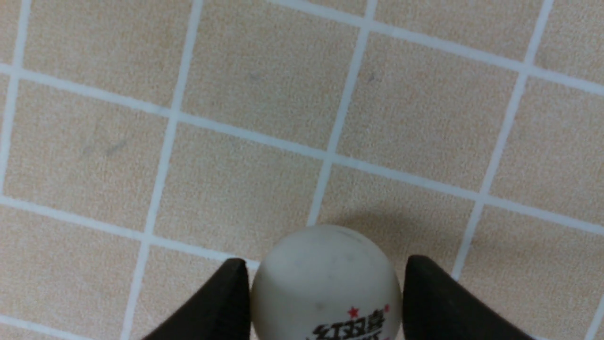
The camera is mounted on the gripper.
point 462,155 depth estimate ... 12.9 centimetres
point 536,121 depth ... 12.7 centimetres
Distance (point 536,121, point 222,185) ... 9.6 centimetres
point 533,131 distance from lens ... 12.8 centimetres
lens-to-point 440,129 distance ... 12.8 centimetres
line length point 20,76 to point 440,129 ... 12.5 centimetres
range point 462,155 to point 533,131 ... 2.2 centimetres
